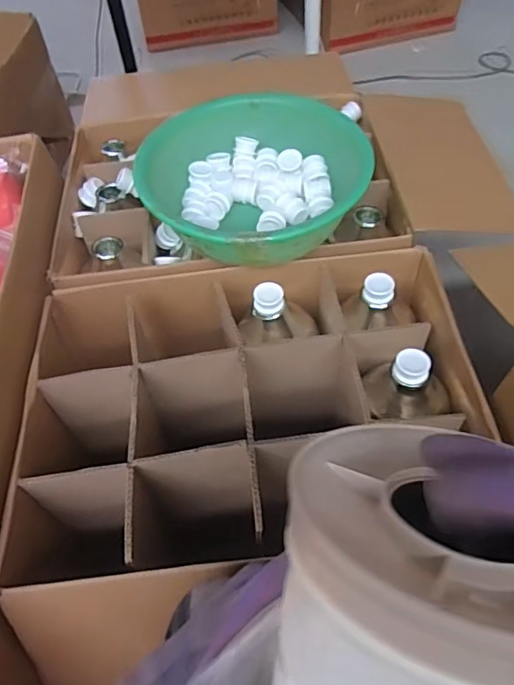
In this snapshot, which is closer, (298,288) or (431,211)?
(298,288)

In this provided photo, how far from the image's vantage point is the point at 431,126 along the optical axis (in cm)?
108.5

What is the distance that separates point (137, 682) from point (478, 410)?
1.723ft

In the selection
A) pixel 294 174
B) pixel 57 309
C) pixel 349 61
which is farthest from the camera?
pixel 349 61

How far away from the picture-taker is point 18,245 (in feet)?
2.678

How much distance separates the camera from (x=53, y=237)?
919 mm

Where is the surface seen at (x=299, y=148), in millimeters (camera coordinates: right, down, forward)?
(77, -349, 979)

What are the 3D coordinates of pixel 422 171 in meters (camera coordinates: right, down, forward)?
(0.319, -0.329, 1.043)

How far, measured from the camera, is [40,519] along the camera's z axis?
659 millimetres

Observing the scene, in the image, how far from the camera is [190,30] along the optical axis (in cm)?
208.3

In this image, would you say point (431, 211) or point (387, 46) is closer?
point (431, 211)

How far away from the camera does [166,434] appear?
875 mm

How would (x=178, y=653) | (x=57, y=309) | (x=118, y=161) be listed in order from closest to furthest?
(x=178, y=653)
(x=57, y=309)
(x=118, y=161)

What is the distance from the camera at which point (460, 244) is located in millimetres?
921

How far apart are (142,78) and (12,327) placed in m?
0.801

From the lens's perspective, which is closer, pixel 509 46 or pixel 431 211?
pixel 431 211

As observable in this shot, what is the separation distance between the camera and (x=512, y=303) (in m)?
0.888

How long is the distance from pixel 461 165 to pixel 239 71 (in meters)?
0.608

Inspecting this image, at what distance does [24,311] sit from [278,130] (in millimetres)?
537

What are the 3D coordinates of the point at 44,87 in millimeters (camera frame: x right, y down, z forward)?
(-618, -740, 1575)

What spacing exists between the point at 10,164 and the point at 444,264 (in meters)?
0.798

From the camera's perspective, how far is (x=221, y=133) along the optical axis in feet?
3.103

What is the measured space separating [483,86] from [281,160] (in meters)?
1.381
